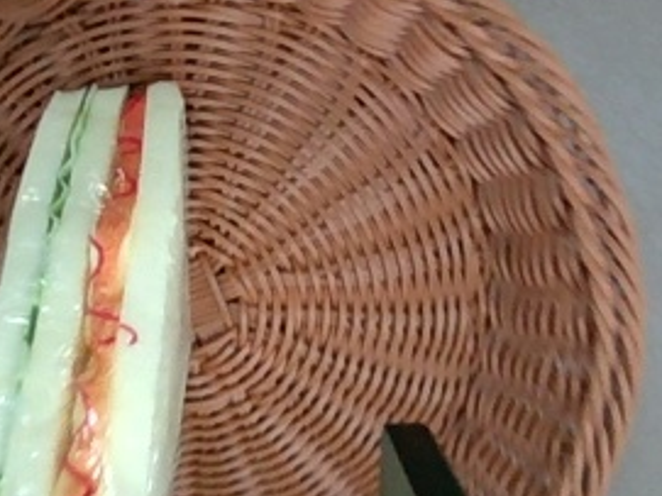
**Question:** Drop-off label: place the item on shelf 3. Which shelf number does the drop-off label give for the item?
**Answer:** The label gives shelf 3.

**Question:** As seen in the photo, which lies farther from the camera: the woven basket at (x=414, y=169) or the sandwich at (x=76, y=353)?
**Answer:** the woven basket

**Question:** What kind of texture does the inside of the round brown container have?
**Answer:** It has a woven texture with strands radiating out from the centre.

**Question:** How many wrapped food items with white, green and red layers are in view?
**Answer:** There is one wrapped food item in view.

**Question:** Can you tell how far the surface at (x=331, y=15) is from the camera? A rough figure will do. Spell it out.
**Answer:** thirty-one centimetres

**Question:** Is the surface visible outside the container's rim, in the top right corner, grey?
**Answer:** Yes, it is grey.

